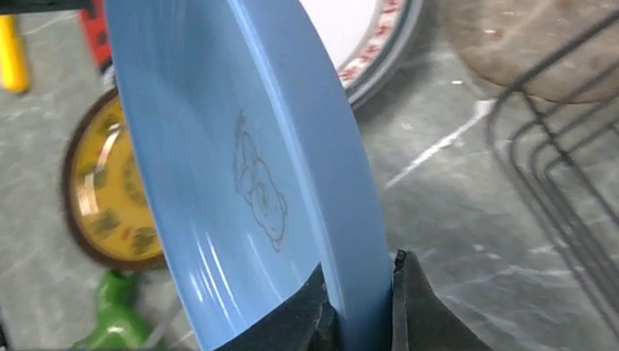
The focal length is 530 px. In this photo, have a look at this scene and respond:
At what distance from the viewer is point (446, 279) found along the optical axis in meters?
0.323

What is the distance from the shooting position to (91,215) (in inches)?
17.64

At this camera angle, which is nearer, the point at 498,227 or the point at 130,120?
the point at 130,120

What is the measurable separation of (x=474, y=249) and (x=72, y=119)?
14.26 inches

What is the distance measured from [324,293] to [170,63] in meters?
0.146

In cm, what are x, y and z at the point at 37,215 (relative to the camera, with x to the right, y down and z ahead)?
(-22.8, 3.5, 48.9)

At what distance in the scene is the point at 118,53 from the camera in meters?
0.236

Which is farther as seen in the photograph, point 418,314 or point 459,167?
point 459,167

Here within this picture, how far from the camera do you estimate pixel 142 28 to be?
221 mm

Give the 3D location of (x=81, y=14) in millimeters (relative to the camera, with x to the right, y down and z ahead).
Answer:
(-193, -139, 498)

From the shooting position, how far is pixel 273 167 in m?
0.178

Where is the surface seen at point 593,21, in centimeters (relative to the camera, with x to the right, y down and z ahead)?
(17.8, -9.7, 31.4)

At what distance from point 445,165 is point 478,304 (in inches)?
3.59

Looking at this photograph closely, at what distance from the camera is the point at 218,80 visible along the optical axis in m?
0.198

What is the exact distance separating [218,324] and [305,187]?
0.526 ft

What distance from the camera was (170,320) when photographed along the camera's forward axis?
1.333ft

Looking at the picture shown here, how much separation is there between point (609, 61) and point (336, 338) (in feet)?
0.951

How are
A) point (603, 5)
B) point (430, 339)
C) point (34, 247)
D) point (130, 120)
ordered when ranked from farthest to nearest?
point (34, 247), point (603, 5), point (130, 120), point (430, 339)

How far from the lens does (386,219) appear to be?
0.349 metres

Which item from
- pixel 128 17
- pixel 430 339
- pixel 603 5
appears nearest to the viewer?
pixel 430 339

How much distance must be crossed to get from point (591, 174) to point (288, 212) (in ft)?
0.697

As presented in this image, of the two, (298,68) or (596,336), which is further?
(596,336)

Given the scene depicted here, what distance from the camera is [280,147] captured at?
0.556 ft
